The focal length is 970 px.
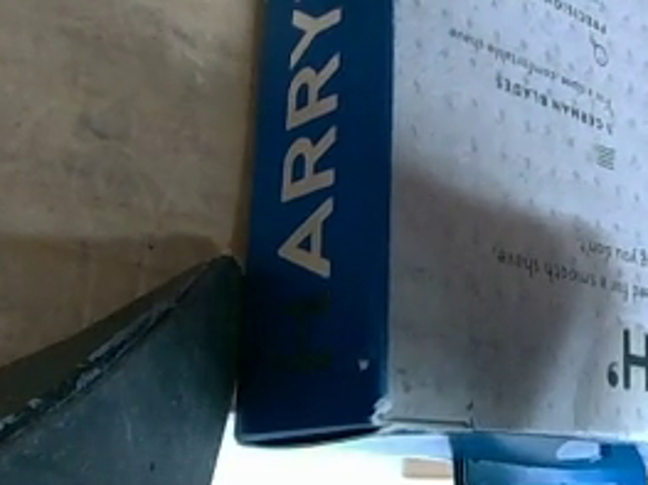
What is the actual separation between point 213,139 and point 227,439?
1.87 inches

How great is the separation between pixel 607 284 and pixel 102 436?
0.092 meters

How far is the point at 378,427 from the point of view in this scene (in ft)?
0.420

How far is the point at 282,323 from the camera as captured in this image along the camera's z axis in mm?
146

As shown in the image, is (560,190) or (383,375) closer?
(383,375)

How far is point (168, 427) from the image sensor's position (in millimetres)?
123

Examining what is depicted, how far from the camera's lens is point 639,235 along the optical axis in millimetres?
170

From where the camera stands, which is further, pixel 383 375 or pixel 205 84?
pixel 205 84

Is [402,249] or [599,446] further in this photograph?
[599,446]

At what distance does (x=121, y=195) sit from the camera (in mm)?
151

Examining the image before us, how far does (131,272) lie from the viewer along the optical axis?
0.151 m

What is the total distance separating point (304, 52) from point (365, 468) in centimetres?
31.6

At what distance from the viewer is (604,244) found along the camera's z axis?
0.163m

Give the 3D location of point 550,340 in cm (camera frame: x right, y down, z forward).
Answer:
(3.5, 1.5, 14.9)

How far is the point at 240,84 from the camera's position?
0.547 ft

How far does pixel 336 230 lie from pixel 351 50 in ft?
0.092

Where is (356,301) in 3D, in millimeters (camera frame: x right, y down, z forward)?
(5, 8, 134)

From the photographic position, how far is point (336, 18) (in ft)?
0.497

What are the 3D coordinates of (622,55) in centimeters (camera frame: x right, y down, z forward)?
(5.6, -3.6, 17.7)

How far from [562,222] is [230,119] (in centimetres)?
5.8

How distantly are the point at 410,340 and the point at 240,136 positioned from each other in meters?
0.052
